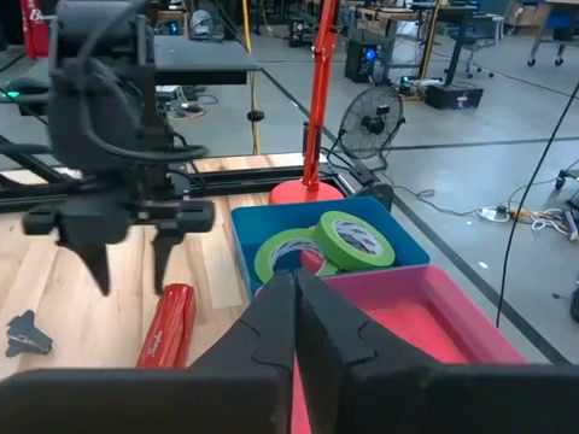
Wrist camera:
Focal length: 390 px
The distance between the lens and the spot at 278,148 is 319.5 centimeters.
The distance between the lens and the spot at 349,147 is 297.7 centimeters.
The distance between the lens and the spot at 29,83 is 108.6 centimeters.
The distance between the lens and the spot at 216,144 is 315.9 centimeters.
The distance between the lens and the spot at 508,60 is 630.0 centimeters.
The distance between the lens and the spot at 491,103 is 468.4 centimeters.
